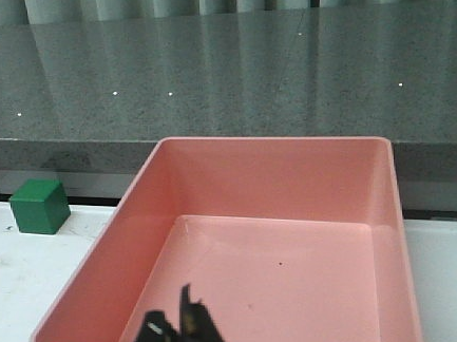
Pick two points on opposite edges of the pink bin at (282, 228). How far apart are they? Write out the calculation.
Real span: about 23.9 cm
Opposite edges: (89, 252), (416, 312)
Apparent span = sqrt((416 - 89)^2 + (312 - 252)^2) = 332 px
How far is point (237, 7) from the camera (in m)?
1.119
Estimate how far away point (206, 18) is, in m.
1.022
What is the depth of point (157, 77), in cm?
77.8
